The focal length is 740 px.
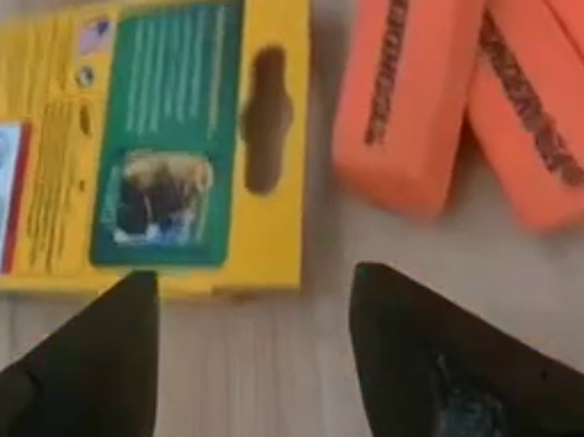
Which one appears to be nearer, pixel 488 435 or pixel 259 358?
pixel 488 435

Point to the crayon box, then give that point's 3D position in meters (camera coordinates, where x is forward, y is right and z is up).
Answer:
(111, 142), at (0.167, -0.042, 0.017)

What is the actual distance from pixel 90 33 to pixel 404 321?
123 millimetres

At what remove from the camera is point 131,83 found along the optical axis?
0.17 m

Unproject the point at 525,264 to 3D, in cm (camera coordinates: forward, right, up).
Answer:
(14.1, 4.1, -0.8)

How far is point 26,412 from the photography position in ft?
0.20

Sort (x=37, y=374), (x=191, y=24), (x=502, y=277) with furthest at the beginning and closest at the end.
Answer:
(x=191, y=24)
(x=502, y=277)
(x=37, y=374)

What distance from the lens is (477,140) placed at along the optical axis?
148 millimetres

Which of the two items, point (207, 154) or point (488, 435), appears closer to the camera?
point (488, 435)

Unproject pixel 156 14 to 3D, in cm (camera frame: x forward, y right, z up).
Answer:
(17.1, -3.2, 4.8)

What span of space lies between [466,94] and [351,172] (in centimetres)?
2.5

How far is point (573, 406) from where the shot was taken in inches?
2.74

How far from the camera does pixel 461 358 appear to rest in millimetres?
78

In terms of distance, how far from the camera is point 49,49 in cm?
18.1

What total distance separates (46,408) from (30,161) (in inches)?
4.86

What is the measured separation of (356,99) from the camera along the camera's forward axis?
142 millimetres

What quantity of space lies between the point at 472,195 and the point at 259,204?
1.61 inches

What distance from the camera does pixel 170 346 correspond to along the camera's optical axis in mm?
162
